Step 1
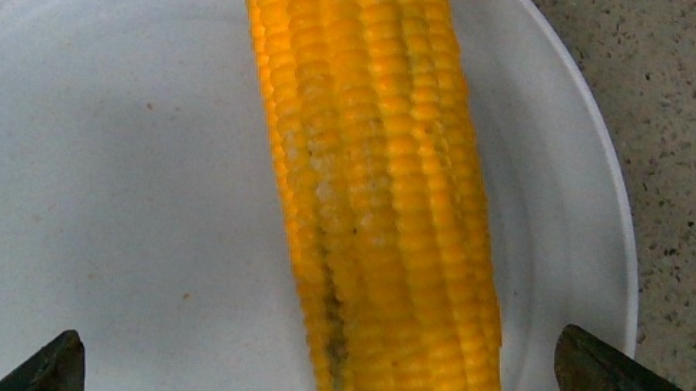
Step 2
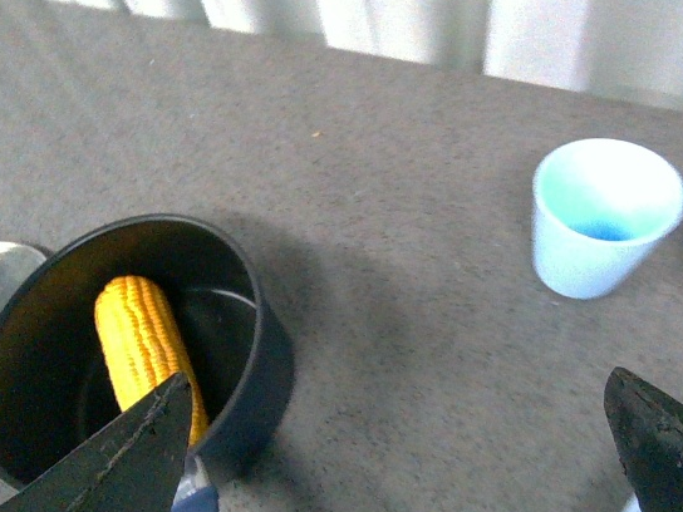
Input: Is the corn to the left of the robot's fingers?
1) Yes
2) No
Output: 1
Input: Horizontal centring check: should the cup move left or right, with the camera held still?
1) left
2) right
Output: 1
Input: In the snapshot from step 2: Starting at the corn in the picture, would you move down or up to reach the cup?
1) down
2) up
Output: 2
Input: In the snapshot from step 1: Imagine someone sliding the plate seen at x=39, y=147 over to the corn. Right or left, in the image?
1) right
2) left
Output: 1
